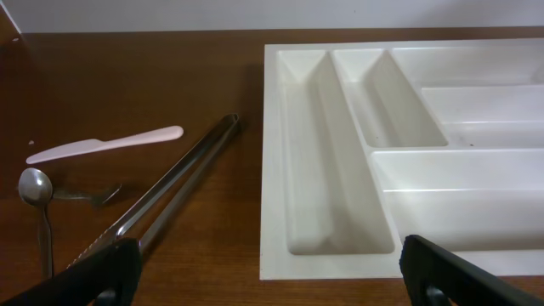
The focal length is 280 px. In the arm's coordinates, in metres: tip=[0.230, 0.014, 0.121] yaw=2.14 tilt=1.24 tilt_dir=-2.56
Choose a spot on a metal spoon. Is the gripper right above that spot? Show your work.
Metal spoon: pixel (35, 183)
Where the gripper would land: below the picture
Offset right in the picture ≈ -0.233 m
Offset up in the picture ≈ 0.123 m
Picture right, in the arm's axes = (cos(yaw), sin(yaw)) = (cos(2.14), sin(2.14)) = (-0.539, 0.842)
Picture up, in the arm's axes = (-sin(yaw), cos(yaw)) = (-0.842, -0.539)
Move = offset right × picture right + offset up × picture up = -0.233 × (-0.539, 0.842) + 0.123 × (-0.842, -0.539) = (0.022, -0.262) m
Target = tip + move = (0.230, 0.014) + (0.022, -0.262) = (0.252, -0.248) m
Length of the move = √(0.022² + (-0.262)²) = 0.263 m
Lined up (within 0.02 m)? 0.263 ≥ 0.02, so no
